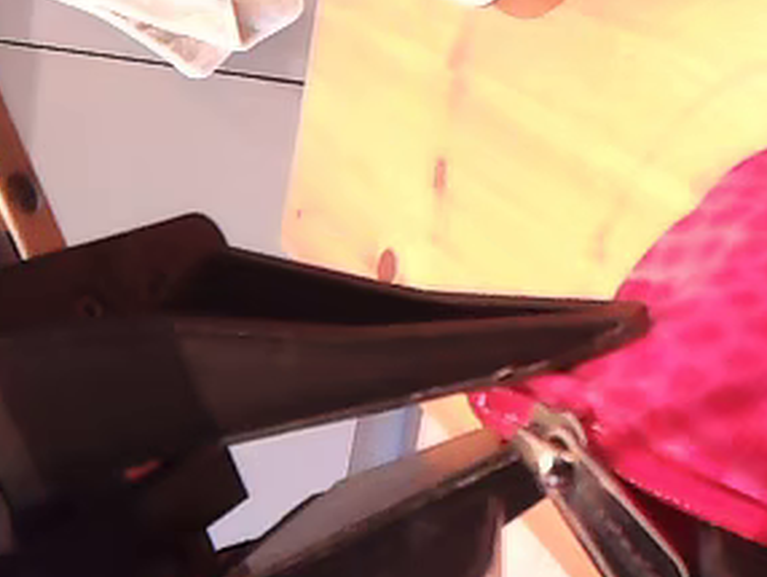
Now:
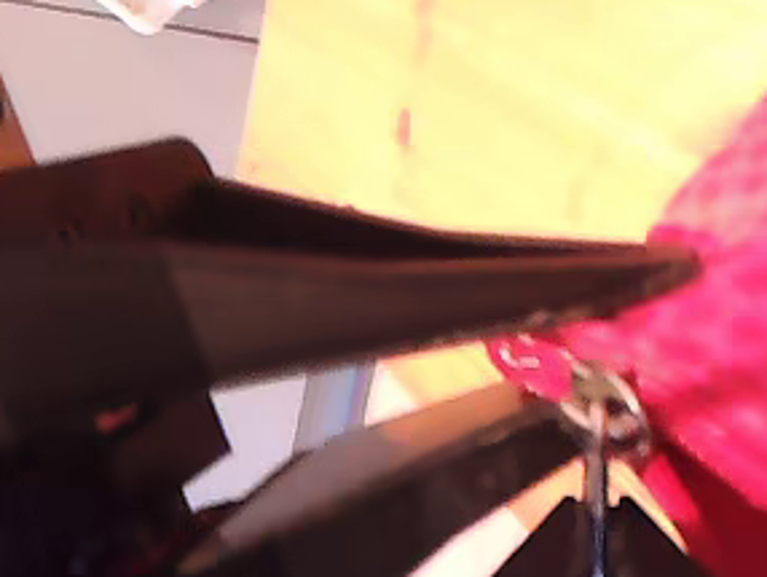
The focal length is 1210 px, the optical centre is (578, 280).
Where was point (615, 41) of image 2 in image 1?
[635, 93]
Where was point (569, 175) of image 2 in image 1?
[595, 223]
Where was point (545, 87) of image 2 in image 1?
[571, 137]
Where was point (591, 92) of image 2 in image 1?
[613, 142]
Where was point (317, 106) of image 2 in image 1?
[357, 154]
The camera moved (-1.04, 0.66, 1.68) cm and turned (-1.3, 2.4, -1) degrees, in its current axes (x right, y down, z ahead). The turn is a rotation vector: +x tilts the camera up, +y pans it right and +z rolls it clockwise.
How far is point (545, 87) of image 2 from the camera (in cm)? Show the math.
Match in image 1: (571, 137)
Lens distortion: small
Corrected for the turn = (571, 137) rotated by (1.3, -2.4, 1) degrees = (523, 108)
Shift in x = 523 - 545 = -22 px
Pixels from centre = 523 - 578 = -55 px
Depth = (focal length * move right - pixels from centre * move ahead) / shift = (1210 * (-1.04) - (-55) * 1.68) / (-22) = (-1258.4 - (-92.4)) / (-22) = -1166 / (-22) = 53.0 cm
